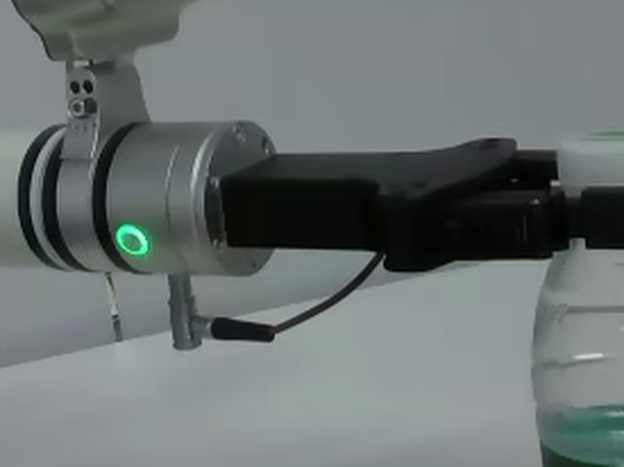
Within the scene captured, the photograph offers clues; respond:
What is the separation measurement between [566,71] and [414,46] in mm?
112

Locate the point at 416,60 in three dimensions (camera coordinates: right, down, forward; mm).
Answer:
(70, -116, 914)

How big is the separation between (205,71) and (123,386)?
21.0 cm

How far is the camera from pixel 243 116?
89.5cm

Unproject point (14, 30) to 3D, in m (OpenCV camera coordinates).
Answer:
(-0.184, -0.126, 0.847)

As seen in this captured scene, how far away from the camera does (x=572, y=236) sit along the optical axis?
43.2 centimetres

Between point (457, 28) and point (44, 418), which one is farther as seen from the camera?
point (457, 28)

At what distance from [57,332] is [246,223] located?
0.45 meters

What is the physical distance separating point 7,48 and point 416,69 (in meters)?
0.27

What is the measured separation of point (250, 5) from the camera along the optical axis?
87.8 cm

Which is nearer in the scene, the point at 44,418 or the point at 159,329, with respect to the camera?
the point at 44,418

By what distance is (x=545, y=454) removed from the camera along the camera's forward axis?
44.6cm

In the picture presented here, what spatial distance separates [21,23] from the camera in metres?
0.85

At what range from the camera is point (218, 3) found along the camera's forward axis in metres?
0.87

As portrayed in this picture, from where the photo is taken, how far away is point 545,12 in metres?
0.93

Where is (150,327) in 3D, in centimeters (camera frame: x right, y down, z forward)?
(-10.7, 6.2, 91.5)

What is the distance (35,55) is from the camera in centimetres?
85.4

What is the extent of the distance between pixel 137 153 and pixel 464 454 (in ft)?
0.82

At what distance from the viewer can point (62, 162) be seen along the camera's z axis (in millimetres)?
521

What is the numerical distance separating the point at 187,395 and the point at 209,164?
0.32 meters
